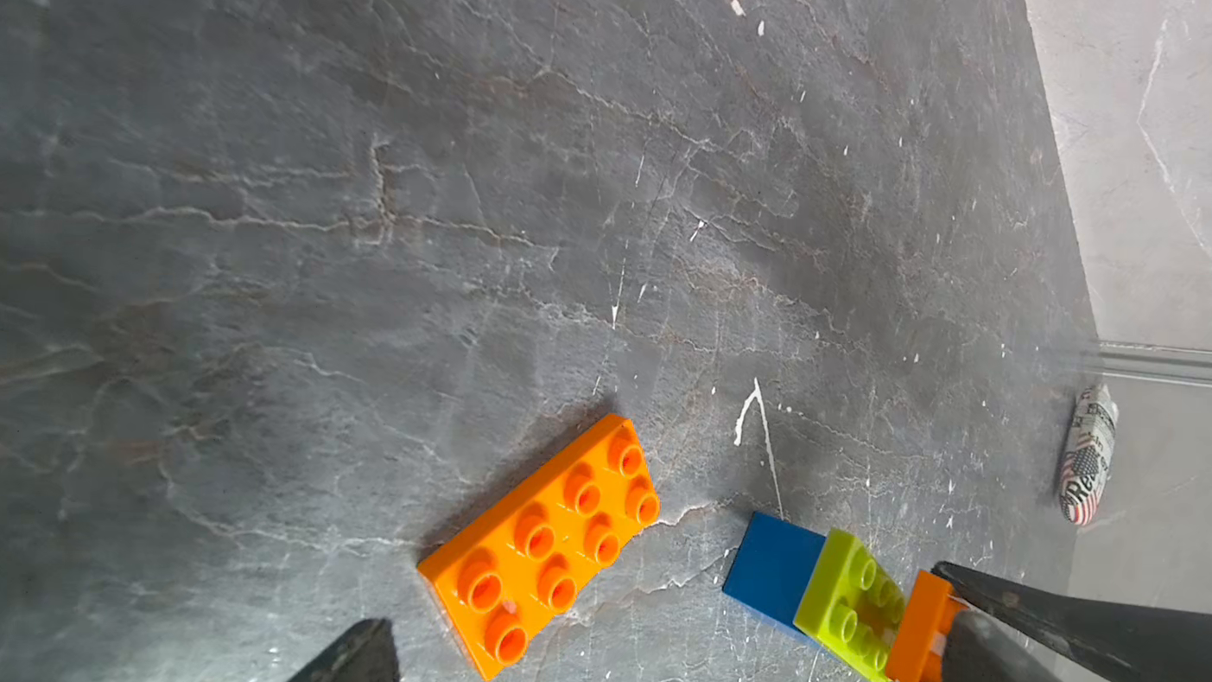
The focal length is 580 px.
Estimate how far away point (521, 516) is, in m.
0.144
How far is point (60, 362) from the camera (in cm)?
9.1
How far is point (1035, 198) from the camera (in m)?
0.493
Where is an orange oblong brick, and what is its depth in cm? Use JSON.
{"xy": [932, 608], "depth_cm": 17.5}
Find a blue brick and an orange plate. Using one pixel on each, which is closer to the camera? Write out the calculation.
Blue brick: pixel (777, 554), depth: about 21.3 cm
Orange plate: pixel (511, 572), depth: about 14.3 cm
Depths: 14.3 < 21.3
Closer to the camera: orange plate
